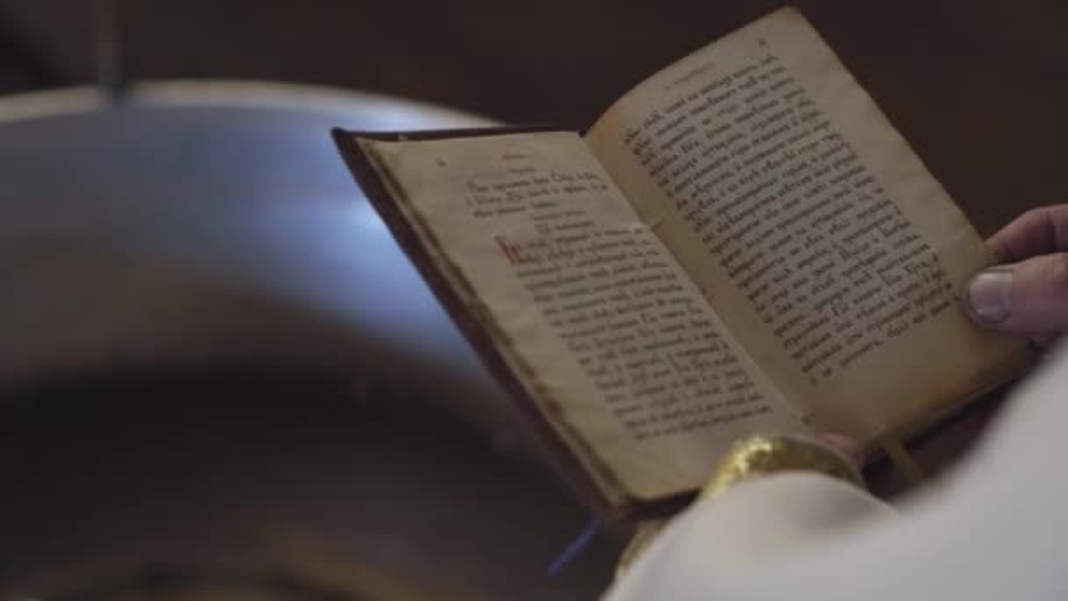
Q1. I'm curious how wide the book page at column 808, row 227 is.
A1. 3.5 inches

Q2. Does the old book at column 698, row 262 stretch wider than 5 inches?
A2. yep

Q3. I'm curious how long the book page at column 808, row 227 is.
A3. 6.0 inches

